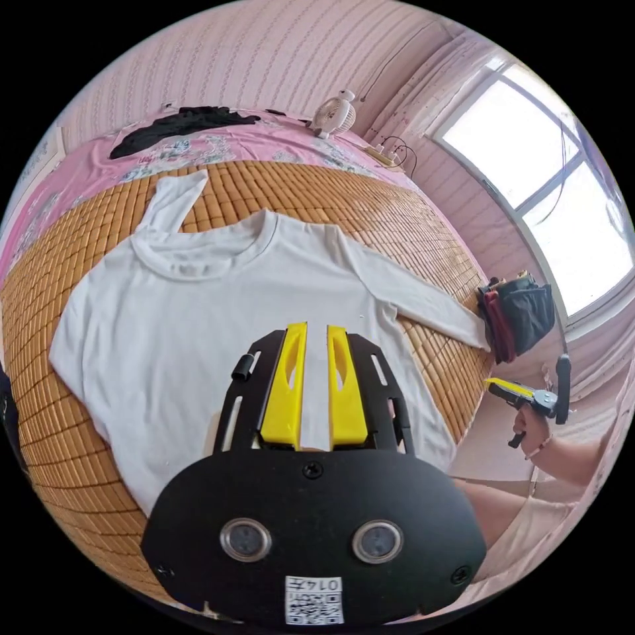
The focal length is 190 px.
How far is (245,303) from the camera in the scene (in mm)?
273

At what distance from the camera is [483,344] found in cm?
55.0

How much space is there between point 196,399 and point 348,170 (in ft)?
3.141

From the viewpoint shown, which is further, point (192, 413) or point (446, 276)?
point (446, 276)

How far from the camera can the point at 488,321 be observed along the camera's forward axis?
608 mm

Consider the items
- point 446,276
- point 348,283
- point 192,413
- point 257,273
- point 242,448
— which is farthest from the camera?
point 446,276

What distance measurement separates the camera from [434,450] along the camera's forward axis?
30.1 cm

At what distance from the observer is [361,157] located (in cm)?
90.1

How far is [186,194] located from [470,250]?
2.208m

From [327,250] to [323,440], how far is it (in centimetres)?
35.9

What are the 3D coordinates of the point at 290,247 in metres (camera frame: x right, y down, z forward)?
(-0.060, -0.150, 0.350)

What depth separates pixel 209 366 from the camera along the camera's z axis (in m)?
0.219

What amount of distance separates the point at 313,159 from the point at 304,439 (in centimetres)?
91.2

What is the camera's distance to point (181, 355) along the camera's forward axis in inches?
8.21

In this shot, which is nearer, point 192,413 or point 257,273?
point 192,413

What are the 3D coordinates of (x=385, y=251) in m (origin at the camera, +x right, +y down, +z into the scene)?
(0.181, -0.202, 0.488)

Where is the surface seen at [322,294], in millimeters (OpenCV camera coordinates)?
(3, -53, 336)

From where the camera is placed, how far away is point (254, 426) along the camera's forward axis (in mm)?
61

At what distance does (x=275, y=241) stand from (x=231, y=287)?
133mm

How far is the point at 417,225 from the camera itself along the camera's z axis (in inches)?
27.22

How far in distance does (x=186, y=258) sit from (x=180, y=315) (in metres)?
0.107

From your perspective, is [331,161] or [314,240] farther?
[331,161]

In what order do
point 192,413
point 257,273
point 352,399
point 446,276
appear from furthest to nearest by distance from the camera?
point 446,276 → point 257,273 → point 192,413 → point 352,399
